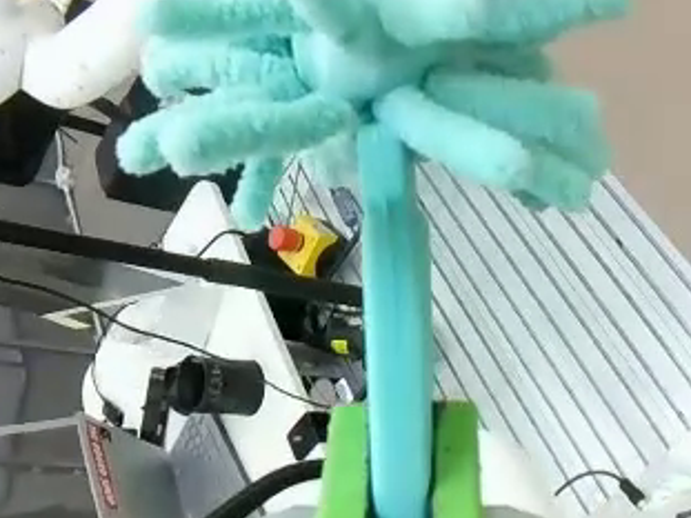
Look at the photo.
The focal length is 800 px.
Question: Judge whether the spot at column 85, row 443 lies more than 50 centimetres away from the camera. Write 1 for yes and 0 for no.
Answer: 1

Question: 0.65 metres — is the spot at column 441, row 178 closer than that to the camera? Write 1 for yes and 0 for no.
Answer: 0

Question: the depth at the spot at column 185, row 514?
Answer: 119.9 centimetres

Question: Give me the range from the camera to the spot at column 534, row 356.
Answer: 90.4 centimetres

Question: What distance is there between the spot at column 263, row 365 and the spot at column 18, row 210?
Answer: 318.4 centimetres

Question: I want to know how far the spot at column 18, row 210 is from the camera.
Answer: 387.5 centimetres

